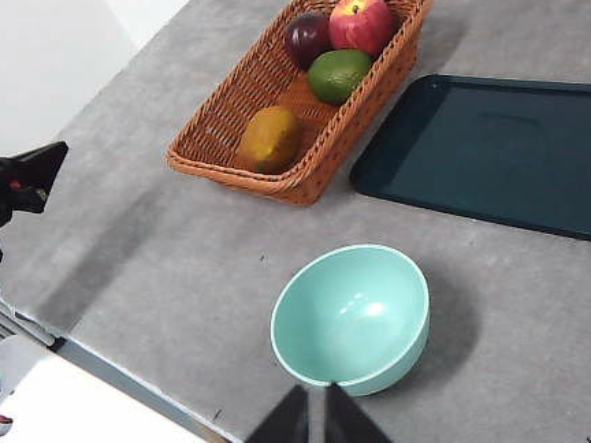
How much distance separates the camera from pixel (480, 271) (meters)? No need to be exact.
0.48 m
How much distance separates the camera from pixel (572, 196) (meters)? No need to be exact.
0.48 m
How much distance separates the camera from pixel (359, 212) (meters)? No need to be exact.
0.57 m
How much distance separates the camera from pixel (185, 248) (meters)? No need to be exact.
0.64 m
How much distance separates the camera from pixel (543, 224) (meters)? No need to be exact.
0.47 m
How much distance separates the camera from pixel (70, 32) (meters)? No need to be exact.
1.58 m
